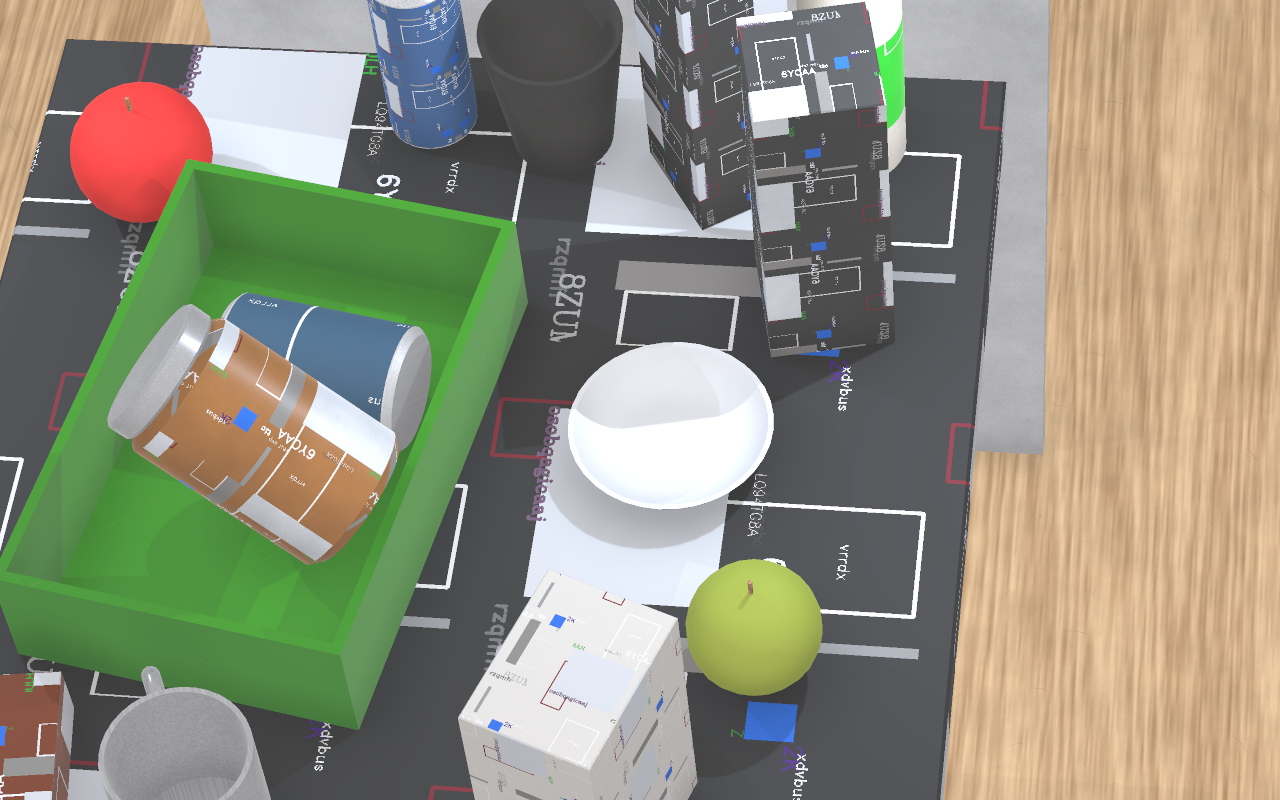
Checking: how far is the box at x=582, y=703 from my camera right now, in cm? Roughly is fine. Write numbers in words.
one hundred ninety-six centimetres
Please compute the straight-line distance between the surface at x=781, y=283 and the box at x=582, y=703. Give it in cm. Roughly is fine. Write numbers in words.
thirty-six centimetres
Check whether the distance from the camera to the jar at x=254, y=434 exceeds 310 centimetres. Return a boolean.
false
The surface at x=995, y=529 or the surface at x=213, y=417: which one is nearer the camera?
the surface at x=213, y=417
